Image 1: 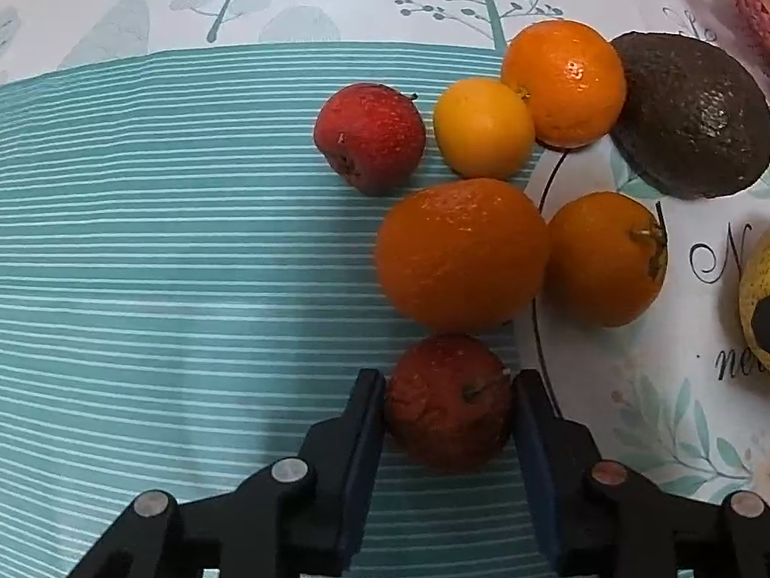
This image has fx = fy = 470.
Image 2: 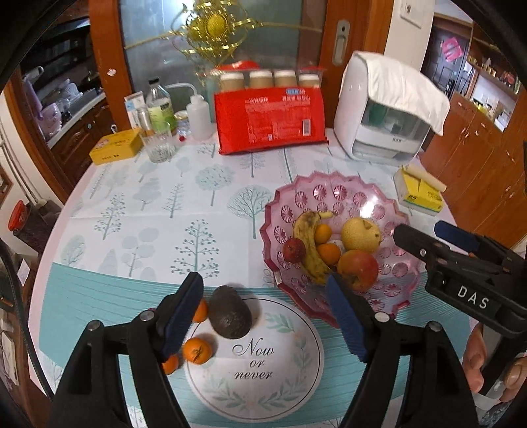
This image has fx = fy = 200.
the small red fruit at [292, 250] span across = 32 mm
